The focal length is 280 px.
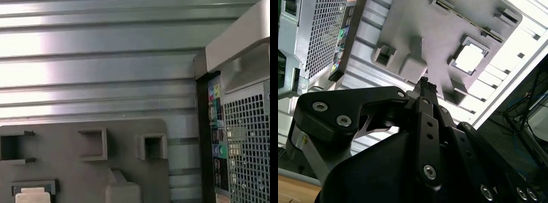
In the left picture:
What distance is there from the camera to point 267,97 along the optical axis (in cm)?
24.0

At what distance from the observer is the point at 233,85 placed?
0.305m

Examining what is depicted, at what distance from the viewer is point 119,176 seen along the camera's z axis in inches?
11.06

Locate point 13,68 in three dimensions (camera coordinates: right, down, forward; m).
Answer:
(-0.159, -0.043, 0.356)

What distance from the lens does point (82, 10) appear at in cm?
37.8

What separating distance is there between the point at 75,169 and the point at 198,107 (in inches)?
6.83

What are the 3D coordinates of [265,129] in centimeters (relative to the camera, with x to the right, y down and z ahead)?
(11.0, 2.4, 24.5)

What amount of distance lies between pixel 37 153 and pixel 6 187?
0.190ft

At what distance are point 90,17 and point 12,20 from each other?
0.342 feet

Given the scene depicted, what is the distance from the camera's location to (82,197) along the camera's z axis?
0.339 m

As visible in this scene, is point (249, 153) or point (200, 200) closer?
point (249, 153)

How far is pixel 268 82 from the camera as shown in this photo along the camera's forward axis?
0.776 feet

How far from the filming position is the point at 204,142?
0.356 meters

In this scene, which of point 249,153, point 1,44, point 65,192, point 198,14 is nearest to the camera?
point 249,153

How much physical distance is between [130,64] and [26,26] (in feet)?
0.482

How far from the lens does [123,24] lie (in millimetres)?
382

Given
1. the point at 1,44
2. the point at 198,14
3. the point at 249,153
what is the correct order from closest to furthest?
the point at 249,153 → the point at 1,44 → the point at 198,14

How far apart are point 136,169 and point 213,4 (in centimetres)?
24.4

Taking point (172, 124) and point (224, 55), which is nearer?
point (224, 55)

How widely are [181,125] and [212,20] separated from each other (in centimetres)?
14.8

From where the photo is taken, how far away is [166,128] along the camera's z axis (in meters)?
0.371

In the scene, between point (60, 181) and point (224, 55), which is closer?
point (224, 55)

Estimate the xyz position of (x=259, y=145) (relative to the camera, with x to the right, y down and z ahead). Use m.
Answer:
(0.110, 0.040, 0.255)
